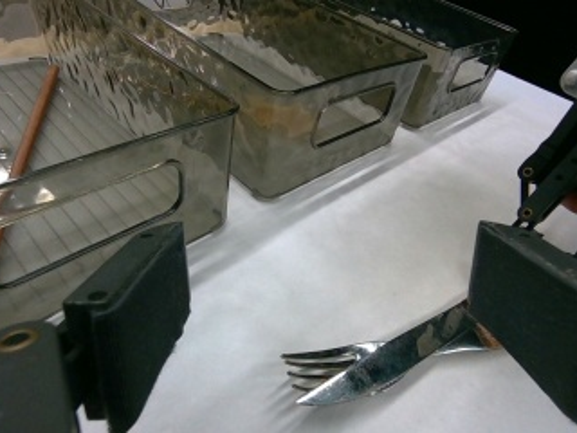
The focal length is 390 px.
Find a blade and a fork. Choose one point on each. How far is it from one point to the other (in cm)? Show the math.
Blade: pixel (417, 343), depth ≈ 18.6 cm
Fork: pixel (316, 365), depth ≈ 17.3 cm
Difference across the image ≈ 4.9 cm
Depth difference = 18.6 - 17.3 = 1.3 cm
Straight-line distance = √(difference across the image² + depth difference²) = √(4.9² + 1.3²) = 5.1 cm
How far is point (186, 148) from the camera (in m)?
0.17
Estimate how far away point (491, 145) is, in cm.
36.8
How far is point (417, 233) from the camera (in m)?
0.26
